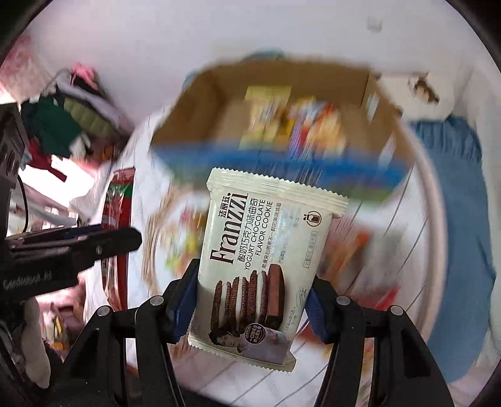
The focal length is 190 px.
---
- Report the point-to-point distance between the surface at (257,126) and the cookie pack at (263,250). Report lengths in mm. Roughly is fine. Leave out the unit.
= 282
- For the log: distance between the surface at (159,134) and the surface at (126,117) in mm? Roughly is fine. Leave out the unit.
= 1983
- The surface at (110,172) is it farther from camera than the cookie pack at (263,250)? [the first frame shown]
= Yes
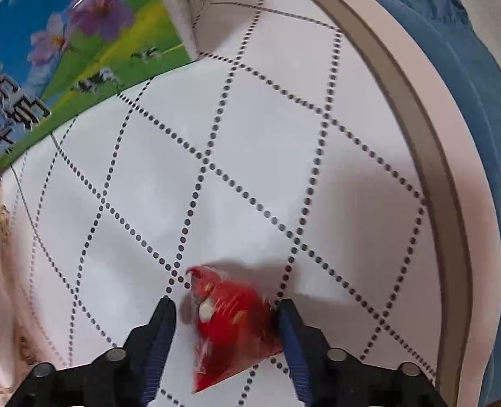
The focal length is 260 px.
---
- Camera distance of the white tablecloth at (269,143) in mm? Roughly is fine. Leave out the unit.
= 119
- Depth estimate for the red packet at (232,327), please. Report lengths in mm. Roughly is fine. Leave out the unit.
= 86
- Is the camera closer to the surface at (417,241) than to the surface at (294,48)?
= Yes
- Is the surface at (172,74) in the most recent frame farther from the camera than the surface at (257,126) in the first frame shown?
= No
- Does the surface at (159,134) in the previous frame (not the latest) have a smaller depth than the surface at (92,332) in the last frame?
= No
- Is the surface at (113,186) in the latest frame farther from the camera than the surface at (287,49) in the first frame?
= No
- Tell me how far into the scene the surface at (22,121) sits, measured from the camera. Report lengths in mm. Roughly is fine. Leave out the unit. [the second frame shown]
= 130
